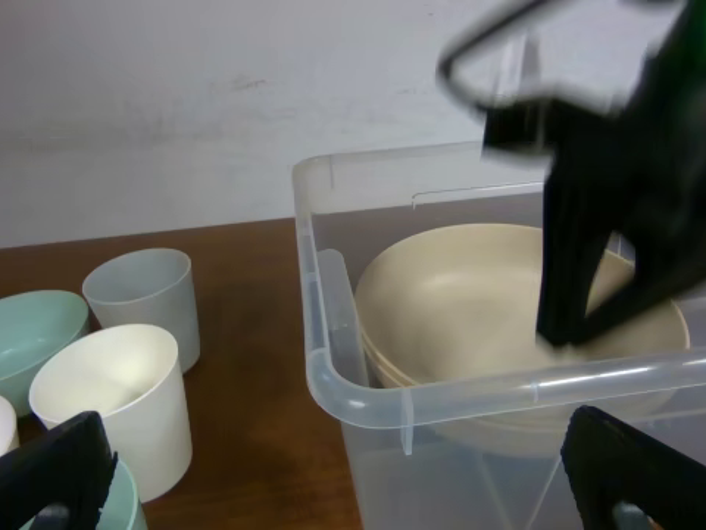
What is the Euclidean distance from the gripper fingertips to the container located at (437, 483)? No need to be exact. -> 12 centimetres
What is the separation between the fingertips and the cup located at (130, 286)? No need to be exact. -> 32 centimetres
